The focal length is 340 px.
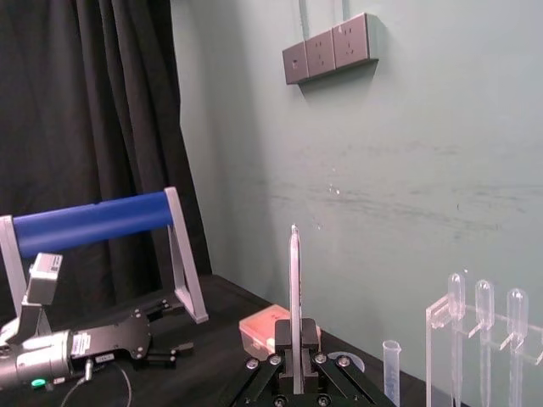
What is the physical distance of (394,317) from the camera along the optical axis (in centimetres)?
81.5

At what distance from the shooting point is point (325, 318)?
103.2 centimetres

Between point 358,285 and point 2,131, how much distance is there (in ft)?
3.95

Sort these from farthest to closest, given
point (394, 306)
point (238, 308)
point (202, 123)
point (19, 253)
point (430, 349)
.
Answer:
point (202, 123) → point (394, 306) → point (238, 308) → point (19, 253) → point (430, 349)

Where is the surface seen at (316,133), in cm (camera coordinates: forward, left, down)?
(88.5, -10.9, -20.0)

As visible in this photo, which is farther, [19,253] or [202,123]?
[202,123]

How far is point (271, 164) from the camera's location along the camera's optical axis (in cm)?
106.9

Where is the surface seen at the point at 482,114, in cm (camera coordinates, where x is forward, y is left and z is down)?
(56.6, -35.5, -16.2)

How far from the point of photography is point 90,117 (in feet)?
3.65

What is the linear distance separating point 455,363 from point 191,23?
1379 mm

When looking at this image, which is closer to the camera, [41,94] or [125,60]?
[125,60]

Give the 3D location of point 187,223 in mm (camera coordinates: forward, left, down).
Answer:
(1049, 273, 46)

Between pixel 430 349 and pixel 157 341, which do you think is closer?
pixel 430 349

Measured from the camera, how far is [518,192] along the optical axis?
1.798ft

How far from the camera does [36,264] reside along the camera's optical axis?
0.35 meters

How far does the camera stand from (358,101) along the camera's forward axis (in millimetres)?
759

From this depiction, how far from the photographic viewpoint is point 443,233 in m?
0.67

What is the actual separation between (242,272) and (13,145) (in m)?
0.92

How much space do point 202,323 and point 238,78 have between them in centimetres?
79.0

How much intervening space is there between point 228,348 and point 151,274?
0.69m

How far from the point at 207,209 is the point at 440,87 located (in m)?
1.13

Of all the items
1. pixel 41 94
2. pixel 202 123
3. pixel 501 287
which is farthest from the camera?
pixel 202 123

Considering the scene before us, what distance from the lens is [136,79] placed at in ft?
3.06
